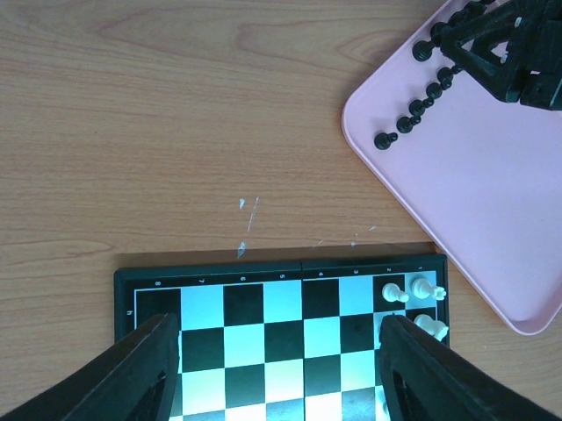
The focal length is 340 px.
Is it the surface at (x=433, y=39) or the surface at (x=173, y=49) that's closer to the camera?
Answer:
Going with the surface at (x=173, y=49).
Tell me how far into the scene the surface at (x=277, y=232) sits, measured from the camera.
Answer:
The camera is 29.3 cm from the surface at (x=277, y=232).
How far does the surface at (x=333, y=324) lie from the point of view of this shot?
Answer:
Roughly 28.5 cm from the viewpoint.
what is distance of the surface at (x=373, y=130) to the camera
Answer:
31.4 cm or so.
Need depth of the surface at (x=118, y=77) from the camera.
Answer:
About 26.5 cm.
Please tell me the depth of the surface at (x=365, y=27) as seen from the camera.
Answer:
It's about 31.8 cm away.
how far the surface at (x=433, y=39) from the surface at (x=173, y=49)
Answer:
It comes to 24.2 cm.
